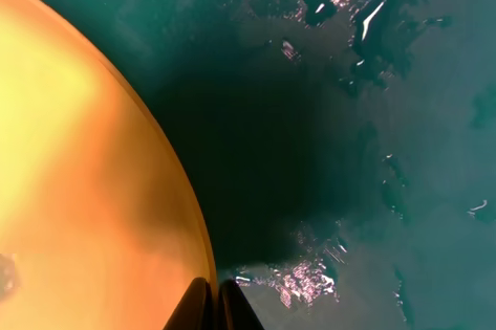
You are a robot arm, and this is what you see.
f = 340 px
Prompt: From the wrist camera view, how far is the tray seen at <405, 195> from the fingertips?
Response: 2.4in

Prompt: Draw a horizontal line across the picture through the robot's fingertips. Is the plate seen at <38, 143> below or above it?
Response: above

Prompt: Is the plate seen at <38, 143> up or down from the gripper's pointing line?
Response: up

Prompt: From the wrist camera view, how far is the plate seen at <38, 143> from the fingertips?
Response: 2.8in

